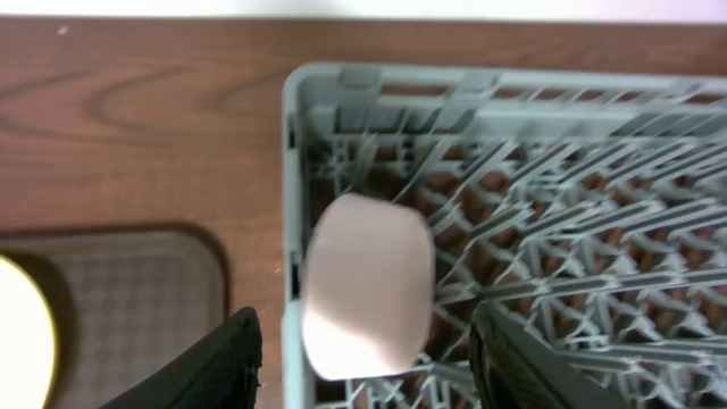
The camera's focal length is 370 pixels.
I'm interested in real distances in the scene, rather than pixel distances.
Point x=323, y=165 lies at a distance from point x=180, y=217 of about 130mm.
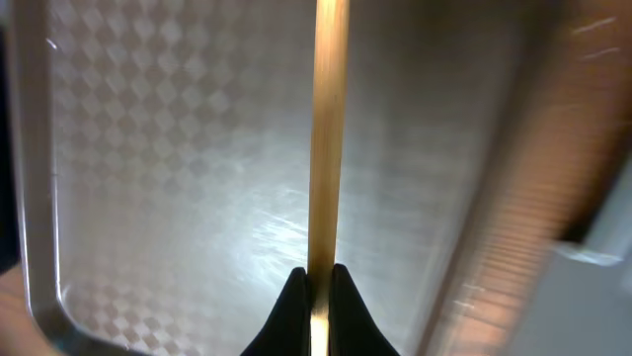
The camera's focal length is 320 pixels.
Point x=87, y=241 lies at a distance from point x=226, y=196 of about 122mm.
